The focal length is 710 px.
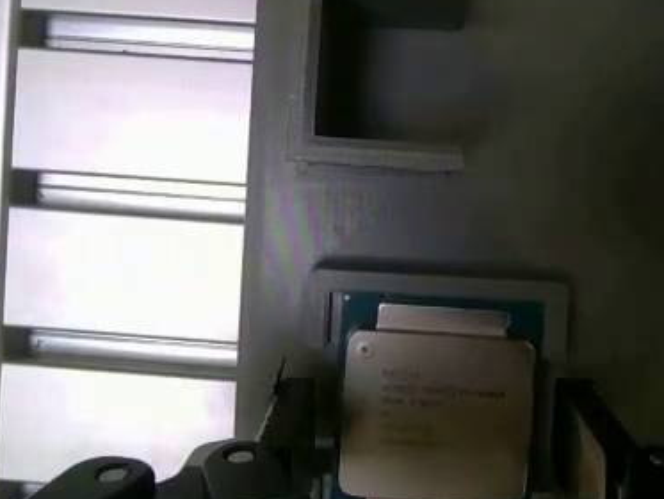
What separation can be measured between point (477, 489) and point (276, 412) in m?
0.052

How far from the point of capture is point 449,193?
0.164 m

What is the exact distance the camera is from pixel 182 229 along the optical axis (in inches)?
6.99

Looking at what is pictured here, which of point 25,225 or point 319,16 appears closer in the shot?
point 319,16

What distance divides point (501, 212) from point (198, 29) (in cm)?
8.6

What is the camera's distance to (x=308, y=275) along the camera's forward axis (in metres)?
0.166

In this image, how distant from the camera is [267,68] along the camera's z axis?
0.165 metres

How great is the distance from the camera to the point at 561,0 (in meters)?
0.158

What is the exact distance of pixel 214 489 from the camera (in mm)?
104

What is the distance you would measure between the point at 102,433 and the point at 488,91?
0.422 feet

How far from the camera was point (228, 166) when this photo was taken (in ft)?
0.572

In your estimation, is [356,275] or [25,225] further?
[25,225]

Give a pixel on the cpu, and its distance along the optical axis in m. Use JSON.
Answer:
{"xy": [437, 412], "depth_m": 0.156}

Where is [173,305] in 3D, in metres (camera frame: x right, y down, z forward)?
(-0.039, 0.014, 0.181)

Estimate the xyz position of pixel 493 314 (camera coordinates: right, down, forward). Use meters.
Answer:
(0.036, 0.014, 0.155)

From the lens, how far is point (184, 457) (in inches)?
7.33

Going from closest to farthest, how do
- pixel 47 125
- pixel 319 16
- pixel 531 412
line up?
pixel 319 16 < pixel 531 412 < pixel 47 125
